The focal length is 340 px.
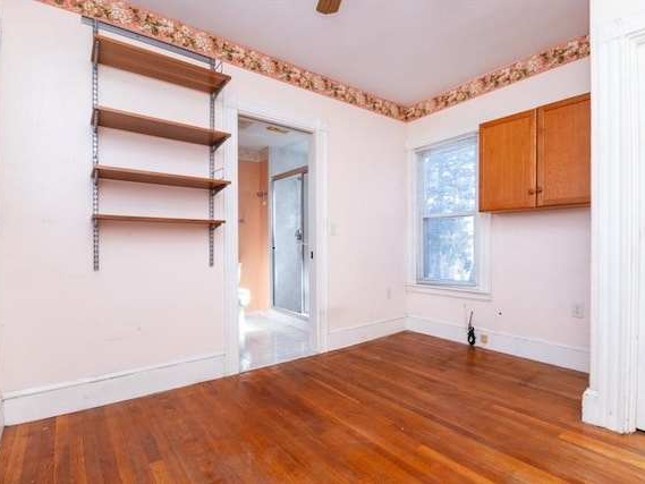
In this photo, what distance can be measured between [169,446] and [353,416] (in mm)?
986

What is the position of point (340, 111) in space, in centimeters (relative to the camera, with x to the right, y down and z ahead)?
(18, -130, 343)

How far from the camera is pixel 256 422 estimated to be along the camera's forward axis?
1.97 metres

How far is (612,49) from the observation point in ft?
5.99

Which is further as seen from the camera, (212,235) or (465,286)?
(465,286)

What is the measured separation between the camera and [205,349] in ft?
8.59

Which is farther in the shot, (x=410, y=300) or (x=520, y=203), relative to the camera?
(x=410, y=300)

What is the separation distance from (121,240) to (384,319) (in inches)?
104

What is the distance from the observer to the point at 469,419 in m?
1.95

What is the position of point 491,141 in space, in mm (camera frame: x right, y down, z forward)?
(1493, -890, 2998)

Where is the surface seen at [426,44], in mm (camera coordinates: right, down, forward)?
(827, -1560, 2701)

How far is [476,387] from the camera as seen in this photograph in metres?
2.39

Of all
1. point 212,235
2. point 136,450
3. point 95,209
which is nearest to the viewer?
point 136,450

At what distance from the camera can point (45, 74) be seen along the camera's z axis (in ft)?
6.78

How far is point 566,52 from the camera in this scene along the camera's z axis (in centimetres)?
270

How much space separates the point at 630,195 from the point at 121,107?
10.1 ft

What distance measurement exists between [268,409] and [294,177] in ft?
10.5

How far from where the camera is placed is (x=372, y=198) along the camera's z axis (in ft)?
12.1

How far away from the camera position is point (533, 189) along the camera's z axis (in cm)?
271

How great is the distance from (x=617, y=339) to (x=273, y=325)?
3.48 m

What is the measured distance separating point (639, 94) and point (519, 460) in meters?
1.97

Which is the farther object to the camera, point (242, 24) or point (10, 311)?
point (242, 24)

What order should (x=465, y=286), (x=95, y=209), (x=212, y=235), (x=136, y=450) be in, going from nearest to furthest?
(x=136, y=450) → (x=95, y=209) → (x=212, y=235) → (x=465, y=286)
